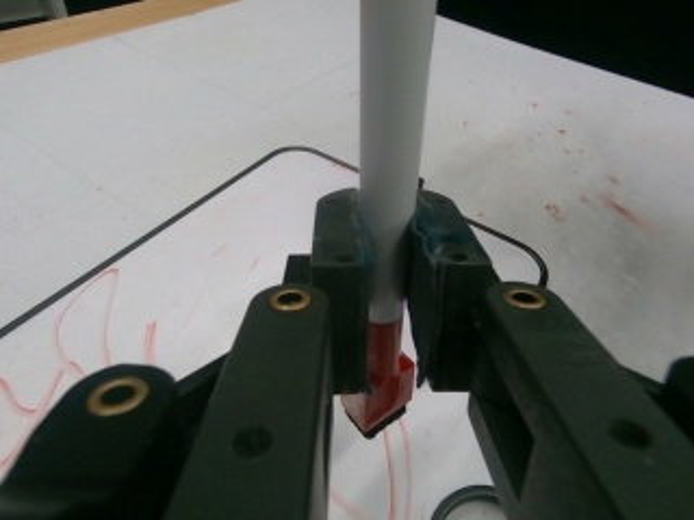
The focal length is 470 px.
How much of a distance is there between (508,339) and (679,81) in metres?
0.500

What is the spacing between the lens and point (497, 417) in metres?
0.077

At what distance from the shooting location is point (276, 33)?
399mm

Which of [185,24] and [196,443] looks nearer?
[196,443]

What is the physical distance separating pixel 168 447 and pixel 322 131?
260 mm

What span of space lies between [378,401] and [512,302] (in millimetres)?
47

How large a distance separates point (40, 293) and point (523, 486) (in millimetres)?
189

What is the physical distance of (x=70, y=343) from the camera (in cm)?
16.7

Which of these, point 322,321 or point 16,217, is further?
point 16,217

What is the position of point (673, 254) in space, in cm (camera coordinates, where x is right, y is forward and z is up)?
(17.7, 24.9, 0.3)

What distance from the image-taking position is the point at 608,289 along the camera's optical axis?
224 millimetres

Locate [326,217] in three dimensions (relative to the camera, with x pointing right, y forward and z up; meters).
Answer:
(-0.004, 0.099, 0.009)

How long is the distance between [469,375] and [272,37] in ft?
1.245

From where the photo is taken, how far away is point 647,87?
0.414 meters

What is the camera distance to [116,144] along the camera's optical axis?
261 millimetres

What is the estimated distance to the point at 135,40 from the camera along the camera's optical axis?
358mm

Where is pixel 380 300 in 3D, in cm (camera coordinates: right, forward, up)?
(0.8, 10.4, -0.9)

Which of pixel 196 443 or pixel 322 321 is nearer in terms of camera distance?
pixel 196 443

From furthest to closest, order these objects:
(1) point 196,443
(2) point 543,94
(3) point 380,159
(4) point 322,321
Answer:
1. (2) point 543,94
2. (3) point 380,159
3. (4) point 322,321
4. (1) point 196,443

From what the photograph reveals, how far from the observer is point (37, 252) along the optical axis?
200 millimetres

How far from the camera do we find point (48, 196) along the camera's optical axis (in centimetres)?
22.5

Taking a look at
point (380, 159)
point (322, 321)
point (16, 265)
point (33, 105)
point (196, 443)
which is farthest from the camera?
point (33, 105)

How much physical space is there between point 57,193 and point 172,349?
0.115 metres
